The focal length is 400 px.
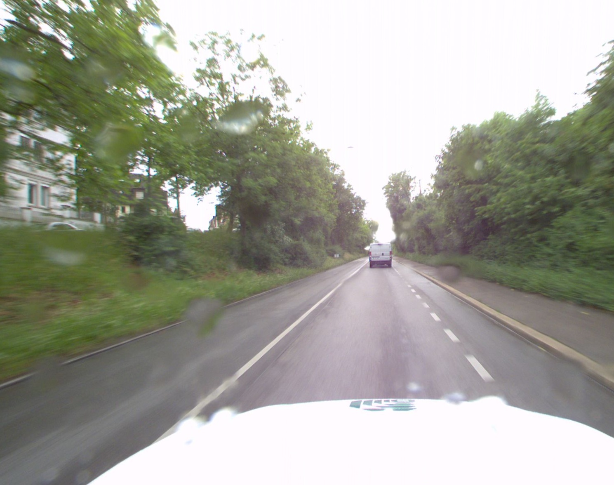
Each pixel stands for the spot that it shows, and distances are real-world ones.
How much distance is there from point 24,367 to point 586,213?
1253 cm

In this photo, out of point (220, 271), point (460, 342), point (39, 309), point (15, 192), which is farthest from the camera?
point (220, 271)

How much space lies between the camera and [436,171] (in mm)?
22152

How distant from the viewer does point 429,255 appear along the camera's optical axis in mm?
36108

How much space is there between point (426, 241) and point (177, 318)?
30.8 m

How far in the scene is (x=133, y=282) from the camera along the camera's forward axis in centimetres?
1349

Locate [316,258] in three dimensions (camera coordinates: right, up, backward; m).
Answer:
(1.14, -1.32, -34.15)

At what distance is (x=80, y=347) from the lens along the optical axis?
7.92 metres

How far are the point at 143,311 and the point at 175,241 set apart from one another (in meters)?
6.61

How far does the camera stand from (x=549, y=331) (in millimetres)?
5728

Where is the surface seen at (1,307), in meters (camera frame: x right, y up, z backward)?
(-6.04, -1.30, -9.37)

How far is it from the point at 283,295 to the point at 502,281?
804 cm

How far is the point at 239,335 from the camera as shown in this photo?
8157 millimetres

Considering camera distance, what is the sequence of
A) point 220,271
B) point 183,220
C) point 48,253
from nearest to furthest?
point 48,253 < point 183,220 < point 220,271

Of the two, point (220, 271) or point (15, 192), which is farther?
point (220, 271)

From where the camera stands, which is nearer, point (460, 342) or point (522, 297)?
point (460, 342)

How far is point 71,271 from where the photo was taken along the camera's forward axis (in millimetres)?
12165

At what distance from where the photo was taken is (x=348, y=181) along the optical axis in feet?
252

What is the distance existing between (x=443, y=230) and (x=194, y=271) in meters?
17.9

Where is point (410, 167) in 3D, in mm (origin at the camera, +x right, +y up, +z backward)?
(14427, 10077, -53007)

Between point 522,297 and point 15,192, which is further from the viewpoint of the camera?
point 522,297

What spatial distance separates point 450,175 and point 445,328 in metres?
12.9

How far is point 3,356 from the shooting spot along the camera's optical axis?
6.72 m
